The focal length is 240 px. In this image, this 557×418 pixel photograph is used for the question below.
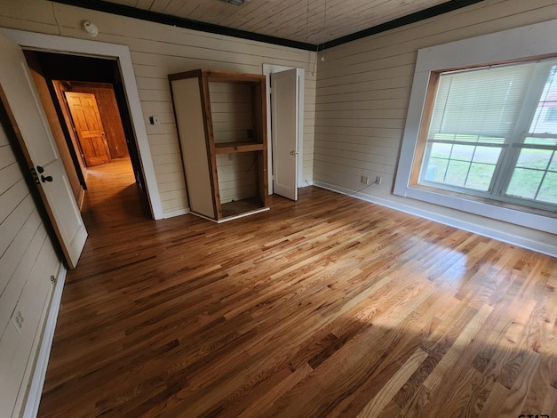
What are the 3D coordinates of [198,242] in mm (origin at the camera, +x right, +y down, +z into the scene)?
(-942, 392, 2777)

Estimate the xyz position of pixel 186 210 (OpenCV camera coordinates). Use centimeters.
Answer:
(-141, 2, 363)

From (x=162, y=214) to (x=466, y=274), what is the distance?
12.1 ft

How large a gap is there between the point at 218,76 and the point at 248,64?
105 centimetres

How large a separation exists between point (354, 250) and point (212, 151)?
207 cm

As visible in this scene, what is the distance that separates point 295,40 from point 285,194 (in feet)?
8.40

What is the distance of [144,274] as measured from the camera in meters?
2.20

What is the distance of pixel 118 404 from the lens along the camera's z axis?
121cm

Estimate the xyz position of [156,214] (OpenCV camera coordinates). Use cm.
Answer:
(-174, 8, 338)

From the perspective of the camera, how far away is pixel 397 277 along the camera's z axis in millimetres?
2137

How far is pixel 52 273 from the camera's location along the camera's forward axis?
1984 millimetres

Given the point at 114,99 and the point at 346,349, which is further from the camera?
the point at 114,99

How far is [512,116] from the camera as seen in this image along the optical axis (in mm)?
2553

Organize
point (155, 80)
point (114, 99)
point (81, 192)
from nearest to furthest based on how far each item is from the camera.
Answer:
point (155, 80), point (81, 192), point (114, 99)

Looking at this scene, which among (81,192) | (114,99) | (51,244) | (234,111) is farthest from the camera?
(114,99)

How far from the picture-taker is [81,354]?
57.8 inches

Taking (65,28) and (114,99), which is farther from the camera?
(114,99)

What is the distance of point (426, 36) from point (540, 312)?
122 inches

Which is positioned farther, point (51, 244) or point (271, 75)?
point (271, 75)

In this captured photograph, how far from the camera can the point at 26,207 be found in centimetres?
180

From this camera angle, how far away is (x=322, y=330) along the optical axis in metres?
1.62

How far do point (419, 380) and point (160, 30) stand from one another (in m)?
4.09

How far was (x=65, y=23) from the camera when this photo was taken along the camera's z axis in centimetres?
236
